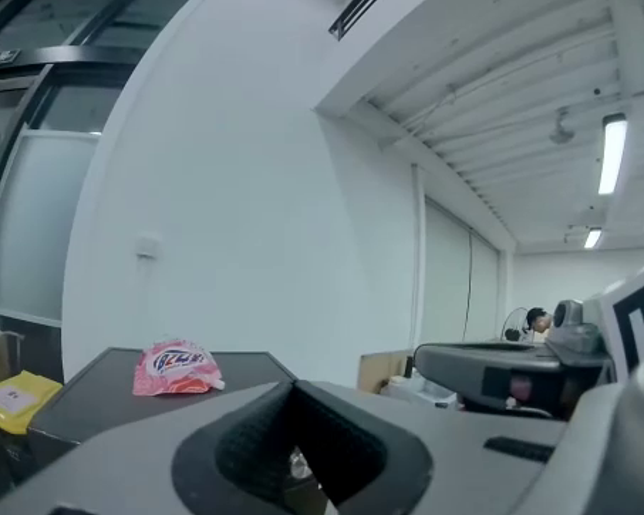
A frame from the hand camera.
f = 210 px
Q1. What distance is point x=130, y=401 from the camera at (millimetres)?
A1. 268

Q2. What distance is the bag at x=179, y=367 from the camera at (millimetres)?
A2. 413

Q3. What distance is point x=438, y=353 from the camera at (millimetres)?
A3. 128

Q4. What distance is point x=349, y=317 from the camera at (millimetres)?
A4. 1346

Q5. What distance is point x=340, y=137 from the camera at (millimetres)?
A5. 1446

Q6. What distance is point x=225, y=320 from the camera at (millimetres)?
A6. 933

